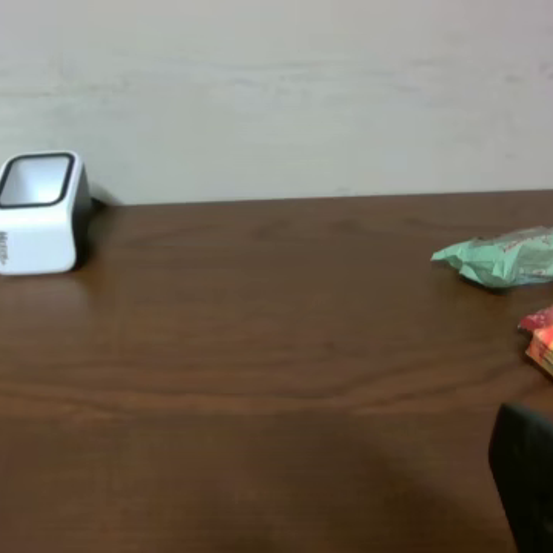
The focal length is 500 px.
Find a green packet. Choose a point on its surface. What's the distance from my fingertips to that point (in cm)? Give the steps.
Where the fingertips would meet: pixel (229, 457), depth ≈ 9.5 cm
Green packet: pixel (533, 255), depth ≈ 40.2 cm
Forward = object depth - fingertip depth = 40.2 - 9.5 = 30.7 cm
Right of the fingertips ≈ 24.6 cm
Down from the fingertips ≈ -5.0 cm
Distance = √(forward² + right² + down²) = √(30.7² + 24.6² + (-5.0)²) = 39.7 cm
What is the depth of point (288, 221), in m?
0.560
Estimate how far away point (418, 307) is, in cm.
40.9
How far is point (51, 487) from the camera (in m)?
0.282
